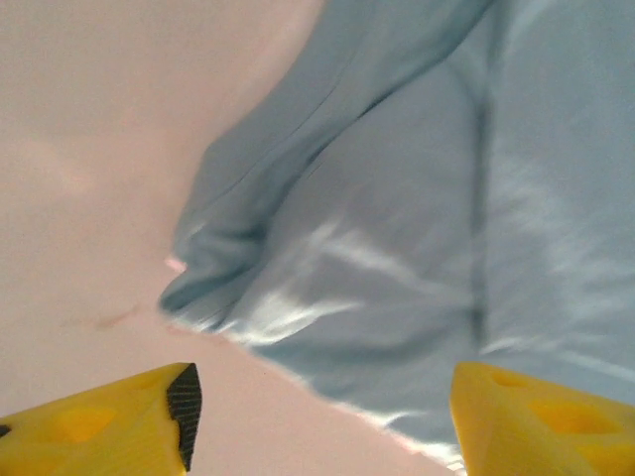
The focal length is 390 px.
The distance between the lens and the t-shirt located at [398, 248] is 180 millimetres.
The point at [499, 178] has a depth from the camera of 170 millimetres.
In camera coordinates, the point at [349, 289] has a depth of 186 millimetres.
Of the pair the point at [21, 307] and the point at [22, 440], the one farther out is the point at [21, 307].
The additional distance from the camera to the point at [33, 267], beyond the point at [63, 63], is 26 millimetres.
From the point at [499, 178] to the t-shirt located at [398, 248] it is 53 millimetres.
